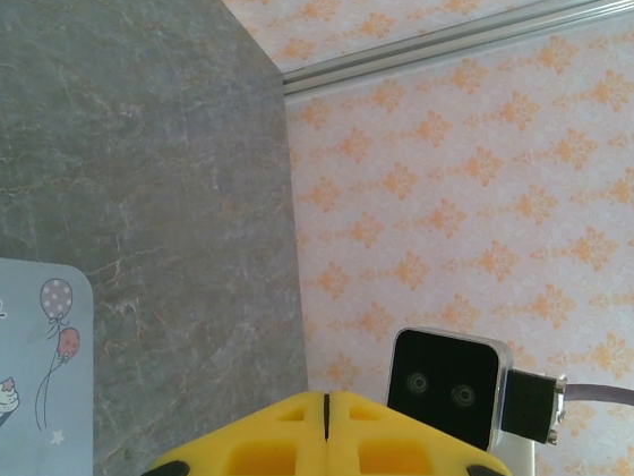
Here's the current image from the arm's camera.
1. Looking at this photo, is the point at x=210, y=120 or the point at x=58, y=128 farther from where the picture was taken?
point at x=210, y=120
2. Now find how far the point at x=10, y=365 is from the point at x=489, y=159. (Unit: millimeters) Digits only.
638
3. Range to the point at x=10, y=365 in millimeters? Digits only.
162
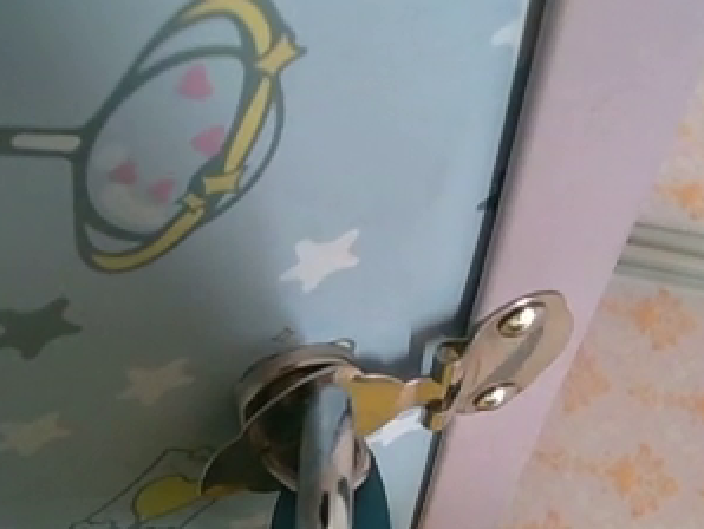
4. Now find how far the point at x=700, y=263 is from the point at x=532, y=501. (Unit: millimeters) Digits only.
250
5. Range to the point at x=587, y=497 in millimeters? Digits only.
716
